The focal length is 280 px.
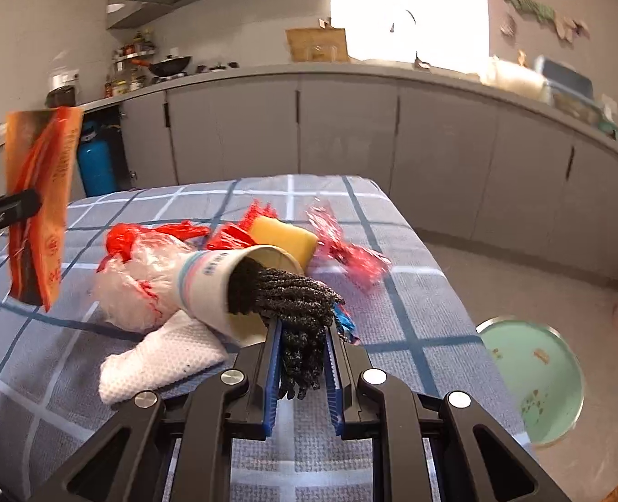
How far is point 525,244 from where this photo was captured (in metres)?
1.058

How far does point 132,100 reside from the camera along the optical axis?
1365mm

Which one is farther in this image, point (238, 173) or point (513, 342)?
point (238, 173)

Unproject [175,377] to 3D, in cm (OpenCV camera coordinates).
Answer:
(-9.6, 9.2, 17.4)

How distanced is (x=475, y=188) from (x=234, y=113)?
116.8cm

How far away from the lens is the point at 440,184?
43.16 inches

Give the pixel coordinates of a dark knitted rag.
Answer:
(298,306)

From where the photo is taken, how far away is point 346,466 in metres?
0.132

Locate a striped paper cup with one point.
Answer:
(211, 288)

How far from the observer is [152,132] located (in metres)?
1.441

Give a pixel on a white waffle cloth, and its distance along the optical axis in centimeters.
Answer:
(160, 361), 17.6 centimeters

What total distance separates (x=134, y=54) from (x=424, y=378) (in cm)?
263.9

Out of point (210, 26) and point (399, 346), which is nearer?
point (399, 346)

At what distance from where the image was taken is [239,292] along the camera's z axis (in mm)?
153

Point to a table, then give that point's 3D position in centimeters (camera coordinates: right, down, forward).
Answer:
[412, 319], at (9.5, 6.2, 24.0)

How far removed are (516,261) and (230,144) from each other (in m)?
1.561

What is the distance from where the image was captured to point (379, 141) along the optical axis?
109.7 centimetres

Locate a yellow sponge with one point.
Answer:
(285, 237)

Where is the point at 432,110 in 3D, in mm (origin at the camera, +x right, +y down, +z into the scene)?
(496, -558, 949)

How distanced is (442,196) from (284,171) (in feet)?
2.448

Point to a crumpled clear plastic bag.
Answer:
(138, 283)

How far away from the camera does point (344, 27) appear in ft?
4.187

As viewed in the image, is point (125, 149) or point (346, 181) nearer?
point (346, 181)
